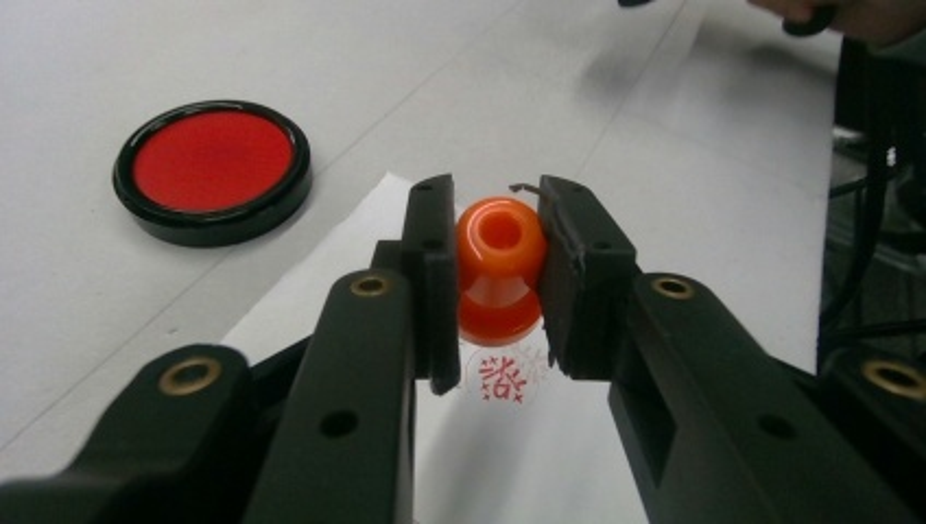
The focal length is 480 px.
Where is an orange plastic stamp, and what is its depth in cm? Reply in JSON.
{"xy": [499, 232], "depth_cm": 10.0}
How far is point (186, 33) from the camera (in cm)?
24.3
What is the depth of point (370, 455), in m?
0.045
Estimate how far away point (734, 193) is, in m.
0.220
